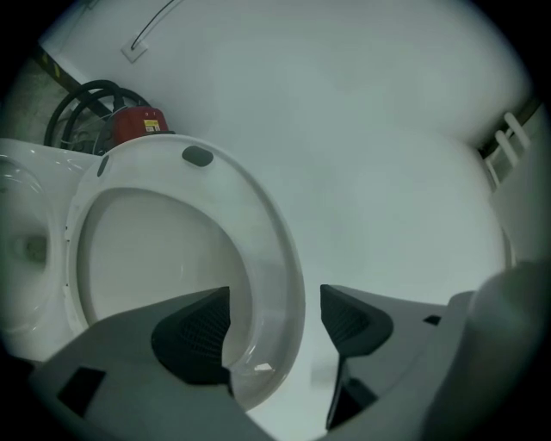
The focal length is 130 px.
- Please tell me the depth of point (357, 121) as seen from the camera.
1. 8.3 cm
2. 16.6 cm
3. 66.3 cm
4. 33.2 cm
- 4
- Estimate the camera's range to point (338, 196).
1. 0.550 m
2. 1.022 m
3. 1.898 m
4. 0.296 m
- 4
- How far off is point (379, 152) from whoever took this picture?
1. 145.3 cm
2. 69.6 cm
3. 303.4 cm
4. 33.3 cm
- 4
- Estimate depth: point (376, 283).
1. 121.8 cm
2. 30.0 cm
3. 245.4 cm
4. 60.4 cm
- 2
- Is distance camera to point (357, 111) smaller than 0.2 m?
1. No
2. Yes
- 1
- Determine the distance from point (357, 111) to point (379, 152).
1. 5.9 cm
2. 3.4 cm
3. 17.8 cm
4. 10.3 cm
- 3
